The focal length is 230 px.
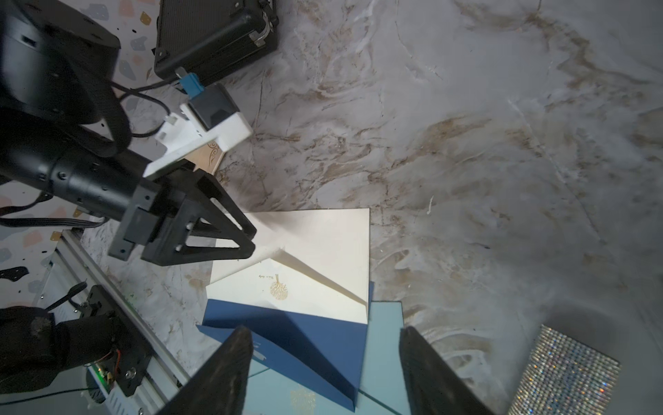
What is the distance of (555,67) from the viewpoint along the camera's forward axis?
8.28 inches

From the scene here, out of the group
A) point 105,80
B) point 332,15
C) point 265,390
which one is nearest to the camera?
point 105,80

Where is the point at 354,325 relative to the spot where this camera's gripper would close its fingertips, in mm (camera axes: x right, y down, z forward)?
(28, 63, 142)

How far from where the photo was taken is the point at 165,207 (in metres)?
0.187

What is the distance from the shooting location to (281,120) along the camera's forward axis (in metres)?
0.328

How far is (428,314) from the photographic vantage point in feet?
0.705

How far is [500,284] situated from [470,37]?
23.3 cm

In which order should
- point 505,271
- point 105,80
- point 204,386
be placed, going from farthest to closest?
point 505,271, point 105,80, point 204,386

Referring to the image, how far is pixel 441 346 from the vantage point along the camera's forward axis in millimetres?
206

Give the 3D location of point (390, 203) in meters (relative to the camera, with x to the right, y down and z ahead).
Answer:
(0.067, -0.002, 0.247)

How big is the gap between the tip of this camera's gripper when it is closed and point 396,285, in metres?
0.153

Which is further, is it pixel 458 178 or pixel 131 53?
pixel 131 53

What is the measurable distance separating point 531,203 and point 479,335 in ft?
0.376

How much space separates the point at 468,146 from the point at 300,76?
0.234 m

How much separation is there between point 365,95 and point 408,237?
16.6 centimetres

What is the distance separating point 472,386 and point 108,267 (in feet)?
1.902

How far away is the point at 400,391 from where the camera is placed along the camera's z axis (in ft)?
0.696

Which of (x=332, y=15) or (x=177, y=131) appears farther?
(x=332, y=15)

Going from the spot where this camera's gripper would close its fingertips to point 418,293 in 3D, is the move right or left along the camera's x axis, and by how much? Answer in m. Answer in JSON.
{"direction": "right", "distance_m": 0.086}

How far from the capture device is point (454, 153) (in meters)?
0.231

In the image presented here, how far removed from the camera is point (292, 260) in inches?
11.06

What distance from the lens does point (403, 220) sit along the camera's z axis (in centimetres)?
23.9

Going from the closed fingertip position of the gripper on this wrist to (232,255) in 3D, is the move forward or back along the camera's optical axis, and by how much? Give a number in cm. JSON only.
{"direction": "forward", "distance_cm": 12.4}

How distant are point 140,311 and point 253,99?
0.365 metres

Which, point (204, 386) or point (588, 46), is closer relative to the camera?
point (204, 386)

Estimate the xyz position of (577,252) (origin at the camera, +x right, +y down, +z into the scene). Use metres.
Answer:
(0.197, 0.034, 0.182)

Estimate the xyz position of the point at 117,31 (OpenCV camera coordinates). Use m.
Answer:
(-0.454, -0.352, 0.504)
